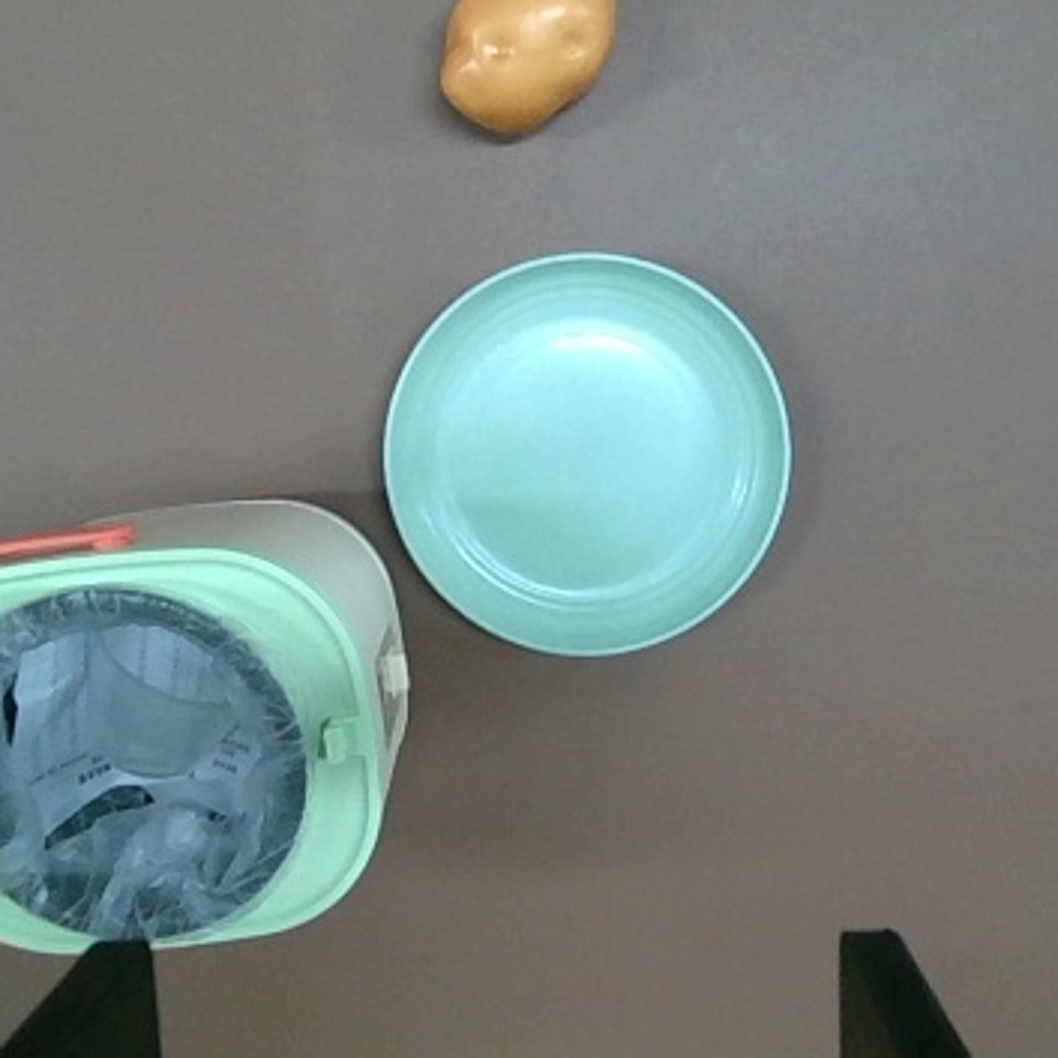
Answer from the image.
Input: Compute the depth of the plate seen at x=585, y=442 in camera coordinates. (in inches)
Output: approximately 23.2in
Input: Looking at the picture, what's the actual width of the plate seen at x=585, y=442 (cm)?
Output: approximately 20.2cm
